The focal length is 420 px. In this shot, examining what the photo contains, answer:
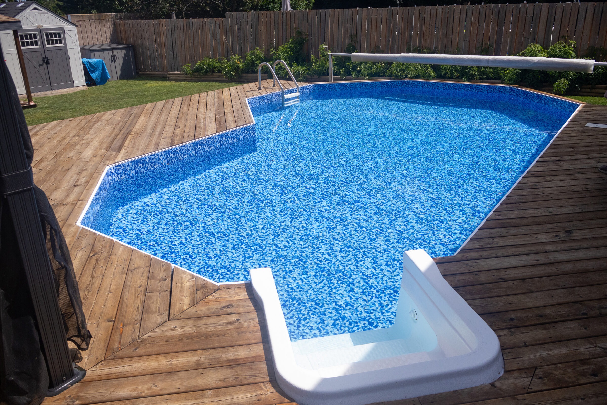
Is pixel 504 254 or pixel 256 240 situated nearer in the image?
pixel 504 254

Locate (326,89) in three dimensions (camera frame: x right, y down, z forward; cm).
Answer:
(52, -258, 968)

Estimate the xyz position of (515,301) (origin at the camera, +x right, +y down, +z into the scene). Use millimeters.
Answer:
(1080, 504, 2158)

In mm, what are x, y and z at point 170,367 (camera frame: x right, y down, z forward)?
(-556, 690, 1764)

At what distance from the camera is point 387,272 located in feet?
11.0

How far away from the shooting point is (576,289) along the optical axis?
7.37 feet

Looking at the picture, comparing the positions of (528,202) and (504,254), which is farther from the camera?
(528,202)

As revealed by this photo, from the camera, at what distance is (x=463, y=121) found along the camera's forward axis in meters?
7.40

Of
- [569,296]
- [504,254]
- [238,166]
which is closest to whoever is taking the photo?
[569,296]

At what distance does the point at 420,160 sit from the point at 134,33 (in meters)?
10.6

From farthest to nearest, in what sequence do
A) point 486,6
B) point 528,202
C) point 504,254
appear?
point 486,6 > point 528,202 > point 504,254

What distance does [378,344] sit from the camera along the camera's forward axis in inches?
91.8

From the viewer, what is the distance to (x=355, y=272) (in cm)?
335

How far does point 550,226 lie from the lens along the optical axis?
9.82 ft

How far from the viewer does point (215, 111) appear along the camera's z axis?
6.77 meters

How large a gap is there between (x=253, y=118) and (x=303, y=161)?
3.87ft

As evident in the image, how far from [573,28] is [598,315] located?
8.98 meters

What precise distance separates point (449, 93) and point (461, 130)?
2951mm

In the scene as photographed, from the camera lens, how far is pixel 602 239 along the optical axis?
2.80m

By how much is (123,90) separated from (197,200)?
6.74 m

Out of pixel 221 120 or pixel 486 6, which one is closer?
pixel 221 120

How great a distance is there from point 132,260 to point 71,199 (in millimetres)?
1392

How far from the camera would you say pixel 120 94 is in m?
9.40
